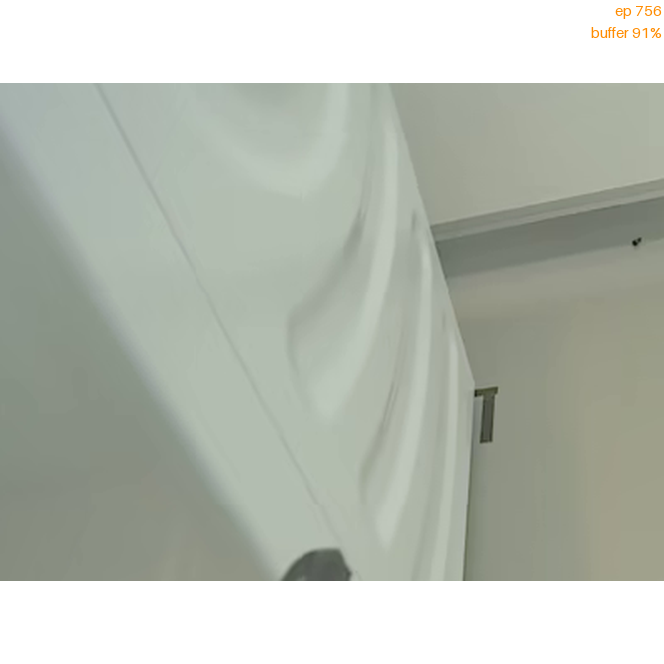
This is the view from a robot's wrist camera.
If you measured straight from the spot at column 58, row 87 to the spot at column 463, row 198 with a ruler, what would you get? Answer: Around 71.0 centimeters
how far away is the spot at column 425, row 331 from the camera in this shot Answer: Around 61.0 centimeters
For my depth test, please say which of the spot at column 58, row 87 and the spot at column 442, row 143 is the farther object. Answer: The spot at column 442, row 143
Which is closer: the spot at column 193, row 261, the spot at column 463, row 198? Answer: The spot at column 193, row 261
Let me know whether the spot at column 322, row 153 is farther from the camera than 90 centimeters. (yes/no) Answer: No
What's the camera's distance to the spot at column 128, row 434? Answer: Around 28.2 centimeters
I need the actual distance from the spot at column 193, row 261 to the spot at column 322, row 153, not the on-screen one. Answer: Around 17.6 centimeters
